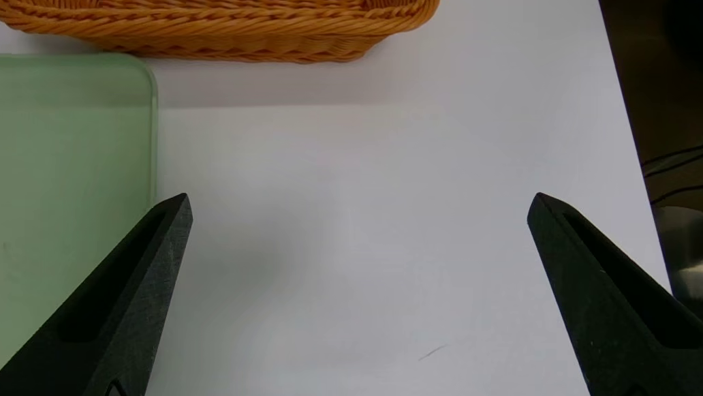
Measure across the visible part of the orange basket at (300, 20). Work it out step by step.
True span ≈ 27.7 cm
Opposite edges: (1, 20), (426, 20)
Span in the image = 426 - 1 = 425 px
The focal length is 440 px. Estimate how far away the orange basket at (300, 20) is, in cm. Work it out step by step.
Depth = focal length × true span / span in the image = 440 × 27.7 / 425 = 28.7 cm
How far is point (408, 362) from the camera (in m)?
0.325
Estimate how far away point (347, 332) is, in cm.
32.8
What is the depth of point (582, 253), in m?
0.091
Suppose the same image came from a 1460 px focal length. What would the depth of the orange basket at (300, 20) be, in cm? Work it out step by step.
Depth = focal length × true span / span in the image = 1460 × 27.7 / 425 = 95.2 cm
